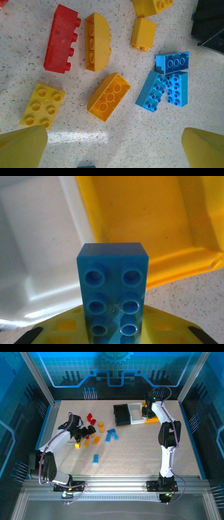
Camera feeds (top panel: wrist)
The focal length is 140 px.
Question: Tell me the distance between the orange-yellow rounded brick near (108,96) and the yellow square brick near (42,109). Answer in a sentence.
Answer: I'd say 8.3 centimetres.

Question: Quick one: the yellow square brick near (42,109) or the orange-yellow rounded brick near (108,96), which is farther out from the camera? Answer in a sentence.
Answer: The orange-yellow rounded brick lies farther out.

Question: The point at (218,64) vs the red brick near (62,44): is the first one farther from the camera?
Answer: yes

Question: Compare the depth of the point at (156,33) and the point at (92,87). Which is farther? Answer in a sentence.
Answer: The point at (156,33) is more distant.

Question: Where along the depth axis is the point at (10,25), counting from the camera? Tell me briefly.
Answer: 13.6 centimetres from the camera.

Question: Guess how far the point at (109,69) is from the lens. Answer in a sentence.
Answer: I'd estimate 19.9 centimetres.

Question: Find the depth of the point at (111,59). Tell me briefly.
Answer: Somewhere near 19.8 centimetres.

